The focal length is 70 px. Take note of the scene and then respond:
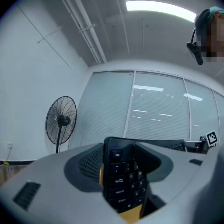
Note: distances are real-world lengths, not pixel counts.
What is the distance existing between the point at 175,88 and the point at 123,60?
1358 millimetres

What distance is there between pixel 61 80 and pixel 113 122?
4.187 ft

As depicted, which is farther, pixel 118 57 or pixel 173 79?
pixel 118 57

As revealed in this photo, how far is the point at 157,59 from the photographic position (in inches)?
44.55

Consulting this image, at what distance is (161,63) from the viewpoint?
3.504ft

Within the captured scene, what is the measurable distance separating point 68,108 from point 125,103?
954mm

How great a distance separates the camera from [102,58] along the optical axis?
4.667 ft

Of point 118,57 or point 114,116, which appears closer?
point 114,116

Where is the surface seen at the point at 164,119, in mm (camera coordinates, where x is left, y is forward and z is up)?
(-801, 821, -113)

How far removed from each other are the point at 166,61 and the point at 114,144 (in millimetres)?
2059

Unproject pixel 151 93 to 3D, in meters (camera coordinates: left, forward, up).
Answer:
(-0.670, 0.995, 0.326)

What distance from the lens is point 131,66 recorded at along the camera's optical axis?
4.122ft

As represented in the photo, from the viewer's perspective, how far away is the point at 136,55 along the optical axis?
133.0 centimetres

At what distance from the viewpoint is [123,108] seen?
107.0 centimetres

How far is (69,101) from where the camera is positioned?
3.253 feet

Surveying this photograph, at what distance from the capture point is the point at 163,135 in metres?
0.768

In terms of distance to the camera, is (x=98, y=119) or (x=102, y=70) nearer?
(x=98, y=119)
